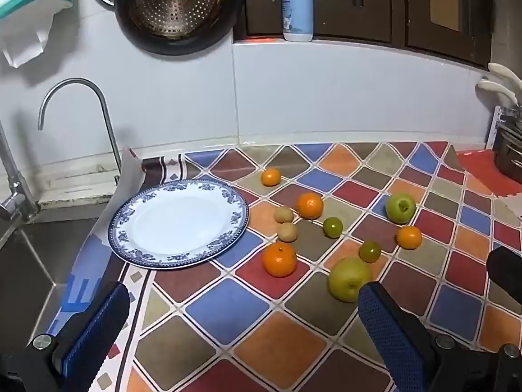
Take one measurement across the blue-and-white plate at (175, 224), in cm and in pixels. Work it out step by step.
Physical span: about 21.6 cm
Edges: (108, 238), (248, 210)
Span in the image = sqrt((248 - 108)^2 + (238 - 210)^2) = 143 px
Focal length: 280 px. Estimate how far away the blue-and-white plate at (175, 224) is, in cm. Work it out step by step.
Depth = focal length * physical span / span in the image = 280 * 21.6 / 143 = 42.3 cm
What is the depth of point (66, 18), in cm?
36.8
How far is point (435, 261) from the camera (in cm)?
31.1
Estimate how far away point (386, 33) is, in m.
0.487
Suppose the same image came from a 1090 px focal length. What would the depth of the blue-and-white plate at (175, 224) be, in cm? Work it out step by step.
Depth = focal length * physical span / span in the image = 1090 * 21.6 / 143 = 164.6 cm
